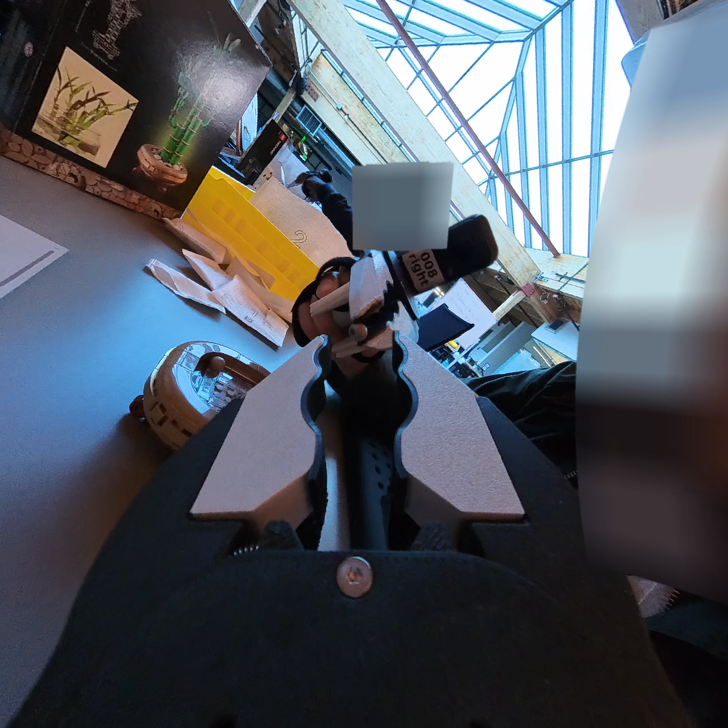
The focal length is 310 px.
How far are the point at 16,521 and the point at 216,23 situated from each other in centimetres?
48.7

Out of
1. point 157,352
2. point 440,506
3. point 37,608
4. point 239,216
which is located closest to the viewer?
point 440,506

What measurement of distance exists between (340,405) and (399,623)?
392 mm

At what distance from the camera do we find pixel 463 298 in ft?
12.628

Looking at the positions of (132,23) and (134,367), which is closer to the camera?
(134,367)

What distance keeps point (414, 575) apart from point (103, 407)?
21.5 centimetres

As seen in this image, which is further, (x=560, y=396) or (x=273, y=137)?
(x=273, y=137)

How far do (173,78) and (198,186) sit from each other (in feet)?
0.424

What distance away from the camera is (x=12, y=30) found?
275 mm

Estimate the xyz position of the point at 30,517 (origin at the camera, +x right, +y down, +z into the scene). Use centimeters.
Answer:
(-14.0, 6.5, 12.8)

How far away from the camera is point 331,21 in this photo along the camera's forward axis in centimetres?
464.4

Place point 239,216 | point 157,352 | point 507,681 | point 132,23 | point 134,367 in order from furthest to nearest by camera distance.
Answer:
1. point 239,216
2. point 132,23
3. point 157,352
4. point 134,367
5. point 507,681

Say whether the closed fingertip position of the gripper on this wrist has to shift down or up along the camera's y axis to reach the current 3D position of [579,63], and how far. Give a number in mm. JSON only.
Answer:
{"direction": "up", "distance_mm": 4294}

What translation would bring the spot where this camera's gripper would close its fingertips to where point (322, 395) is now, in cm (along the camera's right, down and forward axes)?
(-1.4, 2.6, -4.3)

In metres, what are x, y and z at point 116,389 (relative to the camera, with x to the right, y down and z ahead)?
(-0.162, 0.017, 0.200)

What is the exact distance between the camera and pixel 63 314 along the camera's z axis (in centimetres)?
21.3

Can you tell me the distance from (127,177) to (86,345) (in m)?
0.296

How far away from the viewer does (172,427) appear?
0.159m

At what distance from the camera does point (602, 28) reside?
12.618 ft

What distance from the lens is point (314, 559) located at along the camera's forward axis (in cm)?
5.2

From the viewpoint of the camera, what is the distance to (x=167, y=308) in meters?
0.306

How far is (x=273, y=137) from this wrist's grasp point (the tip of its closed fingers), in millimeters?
1302

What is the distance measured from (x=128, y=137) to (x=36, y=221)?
0.166 metres

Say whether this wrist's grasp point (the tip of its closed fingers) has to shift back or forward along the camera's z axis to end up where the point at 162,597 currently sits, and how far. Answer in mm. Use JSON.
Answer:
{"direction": "back", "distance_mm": 102}

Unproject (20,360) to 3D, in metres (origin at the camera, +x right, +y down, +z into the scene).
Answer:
(-0.192, -0.002, 0.171)

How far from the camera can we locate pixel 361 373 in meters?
0.385
